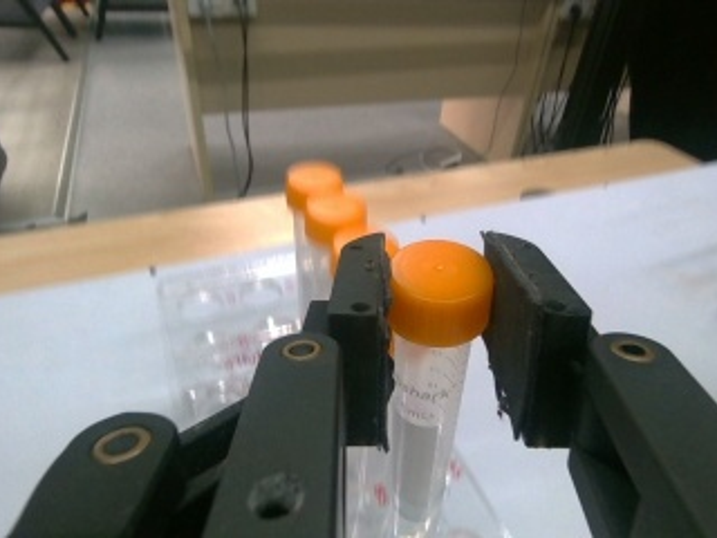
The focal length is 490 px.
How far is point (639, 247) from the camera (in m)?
0.379
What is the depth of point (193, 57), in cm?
127.7
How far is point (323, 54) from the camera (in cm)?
139.2
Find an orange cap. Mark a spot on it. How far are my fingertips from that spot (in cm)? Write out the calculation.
Where the fingertips would meet: at (429, 296), depth ≈ 11.2 cm
Orange cap: at (314, 175), depth ≈ 17.6 cm
Forward = object depth - fingertip depth = 17.6 - 11.2 = 6.4 cm
Right of the fingertips ≈ -3.5 cm
Down from the fingertips ≈ -4.0 cm
Distance = √(forward² + right² + down²) = √(6.4² + (-3.5)² + (-4.0)²) = 8.3 cm
